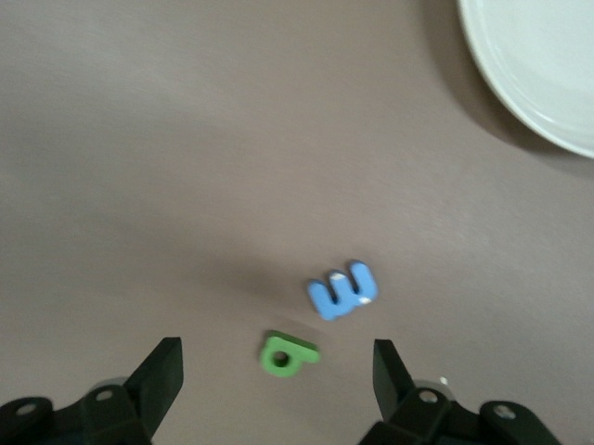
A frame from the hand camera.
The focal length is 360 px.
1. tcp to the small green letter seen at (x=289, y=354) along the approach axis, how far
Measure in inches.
2.0 in.
